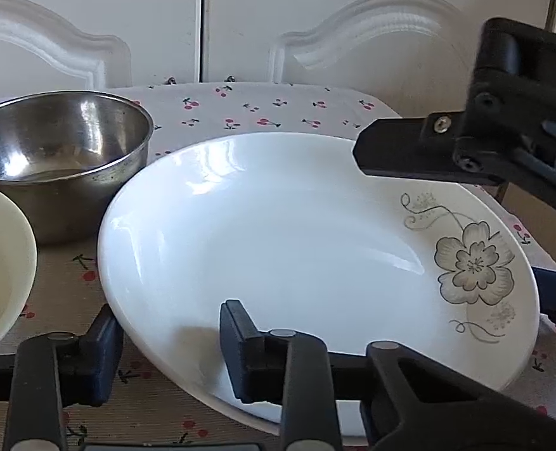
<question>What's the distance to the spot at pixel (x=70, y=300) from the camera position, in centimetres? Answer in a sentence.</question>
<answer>The distance between the lens and the spot at pixel (x=70, y=300) is 17.0 centimetres.</answer>
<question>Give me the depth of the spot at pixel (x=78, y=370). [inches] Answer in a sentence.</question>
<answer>Seen from the camera, the spot at pixel (x=78, y=370) lies at a depth of 3.5 inches.</answer>
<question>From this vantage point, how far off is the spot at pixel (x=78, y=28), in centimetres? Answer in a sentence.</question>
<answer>Relative to the camera, the spot at pixel (x=78, y=28) sits at a depth of 31.7 centimetres.</answer>
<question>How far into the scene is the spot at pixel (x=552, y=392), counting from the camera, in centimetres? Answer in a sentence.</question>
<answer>The depth of the spot at pixel (x=552, y=392) is 15.9 centimetres.</answer>
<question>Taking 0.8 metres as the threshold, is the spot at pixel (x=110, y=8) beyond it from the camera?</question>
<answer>no</answer>
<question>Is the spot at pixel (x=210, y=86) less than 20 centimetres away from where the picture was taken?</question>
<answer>no</answer>
